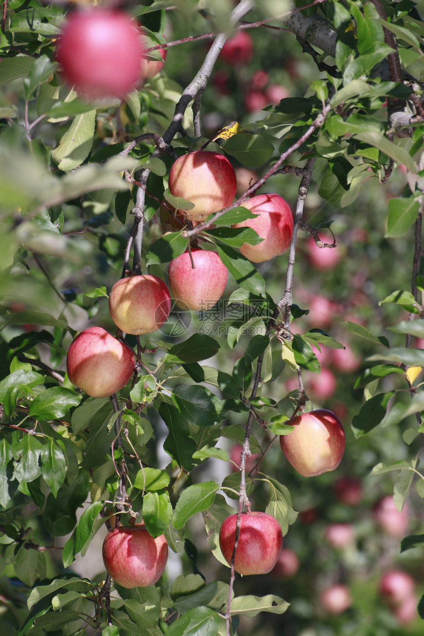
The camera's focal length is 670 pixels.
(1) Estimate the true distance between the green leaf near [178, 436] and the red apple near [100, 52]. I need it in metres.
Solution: 0.40 metres
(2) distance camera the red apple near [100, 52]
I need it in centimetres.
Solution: 56 centimetres
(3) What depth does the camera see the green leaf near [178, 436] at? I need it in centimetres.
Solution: 73 centimetres
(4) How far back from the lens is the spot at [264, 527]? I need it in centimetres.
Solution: 75 centimetres
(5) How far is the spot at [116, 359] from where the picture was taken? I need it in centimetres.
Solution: 77 centimetres
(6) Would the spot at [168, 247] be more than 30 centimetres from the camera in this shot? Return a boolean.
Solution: True
